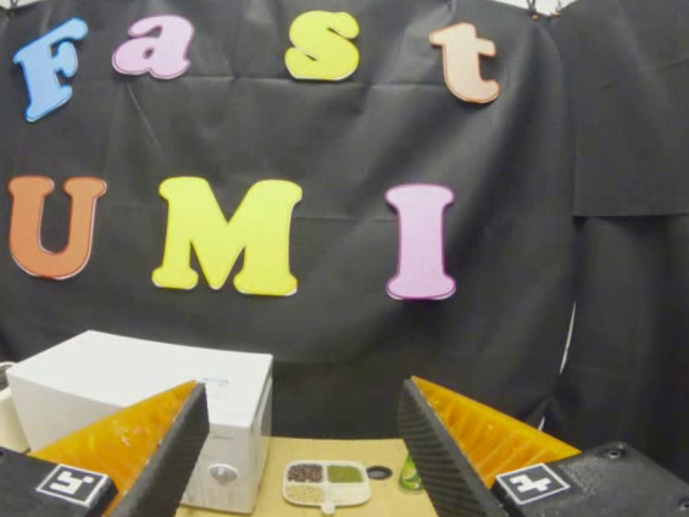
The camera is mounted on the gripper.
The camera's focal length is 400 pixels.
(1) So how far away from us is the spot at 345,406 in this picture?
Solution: 94.7 centimeters
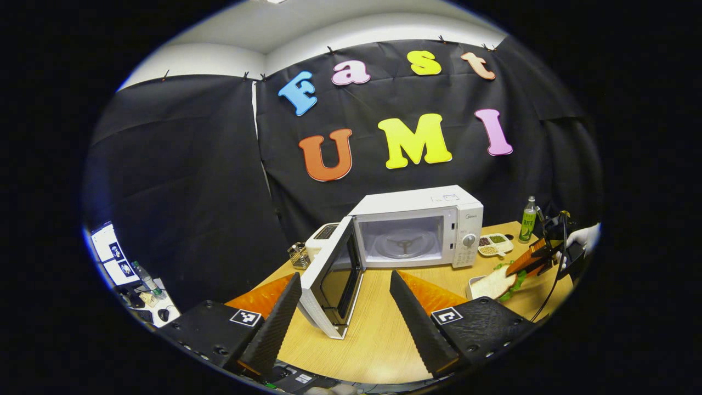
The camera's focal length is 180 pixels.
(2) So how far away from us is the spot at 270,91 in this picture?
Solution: 84.3 centimeters
